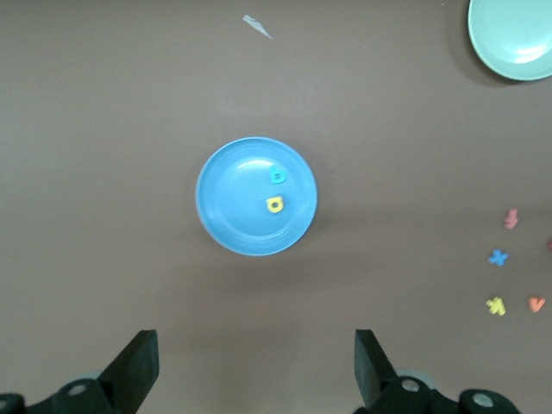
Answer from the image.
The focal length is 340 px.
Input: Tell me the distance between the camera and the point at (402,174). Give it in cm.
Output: 56.6
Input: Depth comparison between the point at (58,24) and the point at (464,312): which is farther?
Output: point at (464,312)
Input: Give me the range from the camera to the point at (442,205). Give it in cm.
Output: 57.5
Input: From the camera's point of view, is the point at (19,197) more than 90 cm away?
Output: no
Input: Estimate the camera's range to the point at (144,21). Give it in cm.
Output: 52.3
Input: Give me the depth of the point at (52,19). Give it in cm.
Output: 52.3
